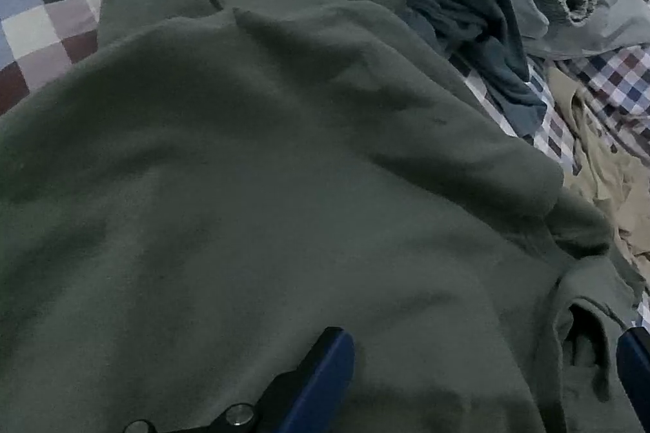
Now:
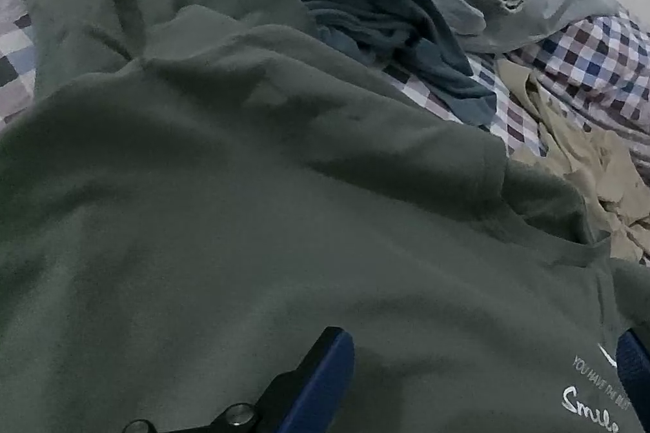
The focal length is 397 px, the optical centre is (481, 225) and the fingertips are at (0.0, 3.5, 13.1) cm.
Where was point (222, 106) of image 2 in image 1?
[306, 77]
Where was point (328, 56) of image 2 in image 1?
[419, 48]
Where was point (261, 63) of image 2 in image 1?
[360, 45]
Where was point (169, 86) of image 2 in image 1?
[259, 46]
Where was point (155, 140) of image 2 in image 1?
[237, 105]
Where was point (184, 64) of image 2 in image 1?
[282, 27]
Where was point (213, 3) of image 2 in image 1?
out of view
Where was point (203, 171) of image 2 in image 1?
[277, 144]
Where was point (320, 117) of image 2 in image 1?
[404, 111]
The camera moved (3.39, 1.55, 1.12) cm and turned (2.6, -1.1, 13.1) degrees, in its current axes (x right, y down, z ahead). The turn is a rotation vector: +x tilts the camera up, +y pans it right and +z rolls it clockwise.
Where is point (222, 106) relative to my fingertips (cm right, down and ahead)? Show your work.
Match in image 1: (306, 77)
Lens distortion: too large to triangulate
Estimated depth ≈ 14.6 cm
Right of the camera ≈ -11.8 cm
Down from the camera ≈ -5.4 cm
From the fingertips = (right, down, depth) - fingertips = (-11.8, -5.4, 14.6) - (0.0, 3.5, 13.1) = (-11.8, -8.9, 1.5) cm
Between the fingers? no
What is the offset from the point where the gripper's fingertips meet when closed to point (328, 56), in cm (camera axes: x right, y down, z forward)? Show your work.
Match in image 1: (419, 48)
Lens distortion: too large to triangulate
Estimated depth ≈ 19.1 cm
Right of the camera ≈ -8.3 cm
Down from the camera ≈ -9.2 cm
From the fingertips = (right, down, depth) - fingertips = (-8.3, -9.2, 19.1) - (0.0, 3.5, 13.1) = (-8.3, -12.7, 6.0) cm
Between the fingers? no
